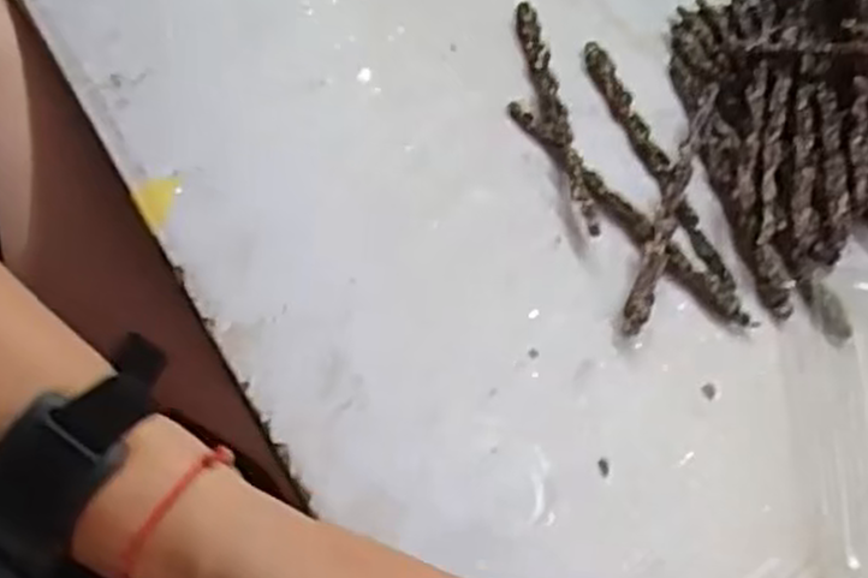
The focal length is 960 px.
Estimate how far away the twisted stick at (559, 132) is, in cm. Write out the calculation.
Edge pixels: (518, 3), (588, 236)
Actual size ≈ 12.2 cm
Size in the image = √((588 − 518)² + (236 − 3)²) = 243 px
Distance = focal length × actual size / size in the image = 960 × 12.2 / 243 = 48.2 cm
